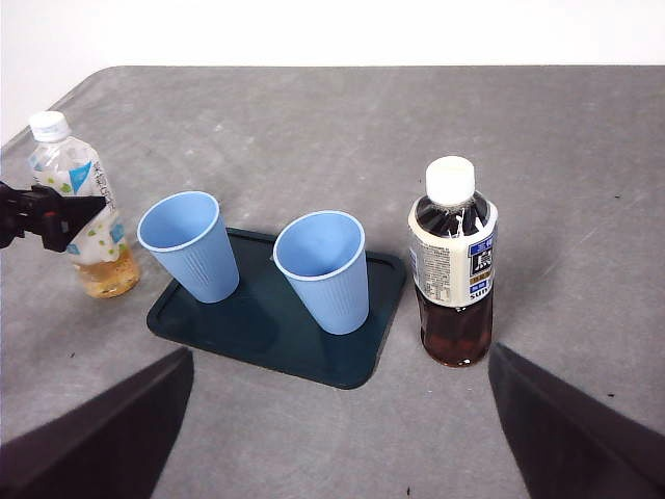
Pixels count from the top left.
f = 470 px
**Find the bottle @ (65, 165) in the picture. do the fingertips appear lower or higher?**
lower

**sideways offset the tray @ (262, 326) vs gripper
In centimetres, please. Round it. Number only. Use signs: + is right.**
-8

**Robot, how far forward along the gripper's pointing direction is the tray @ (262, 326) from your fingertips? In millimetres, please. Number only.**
328

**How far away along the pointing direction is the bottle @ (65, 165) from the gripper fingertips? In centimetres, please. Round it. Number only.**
35

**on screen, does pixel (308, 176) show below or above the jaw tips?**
above

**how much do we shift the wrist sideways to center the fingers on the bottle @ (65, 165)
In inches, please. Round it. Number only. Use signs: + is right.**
-10

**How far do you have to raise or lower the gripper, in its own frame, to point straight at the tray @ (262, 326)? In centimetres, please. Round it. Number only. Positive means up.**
-19

